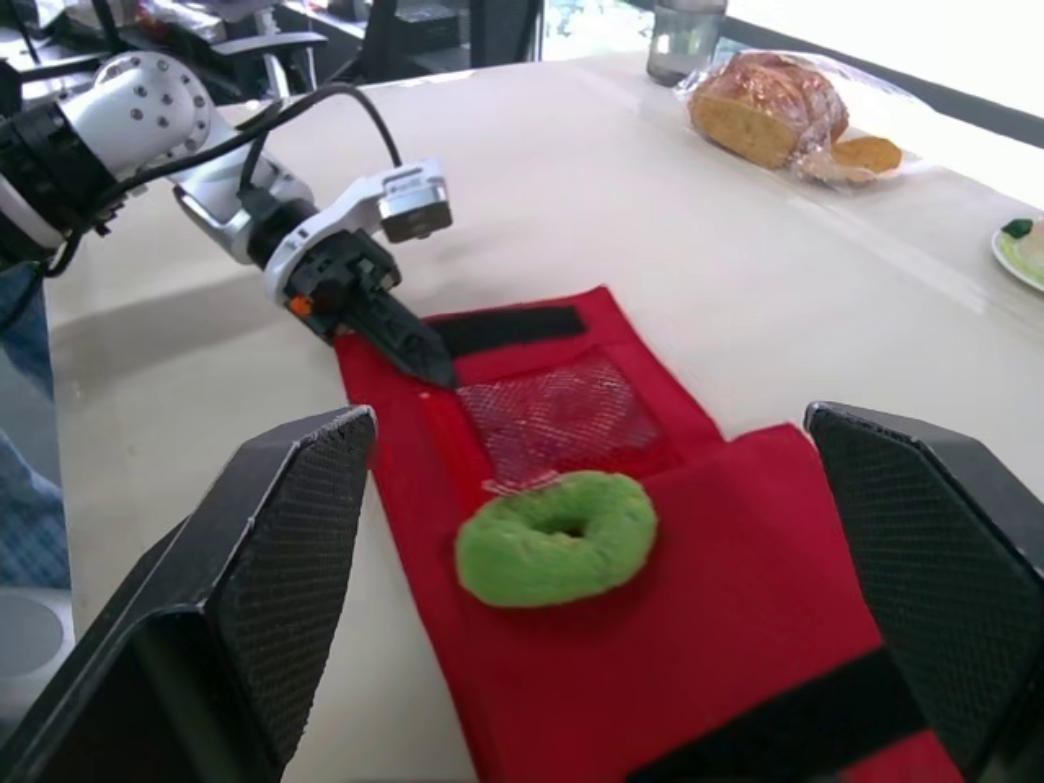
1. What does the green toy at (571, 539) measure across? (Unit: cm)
4.5 centimetres.
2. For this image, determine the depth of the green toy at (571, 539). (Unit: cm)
24.9 centimetres.
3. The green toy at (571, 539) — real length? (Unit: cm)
8.3 centimetres.
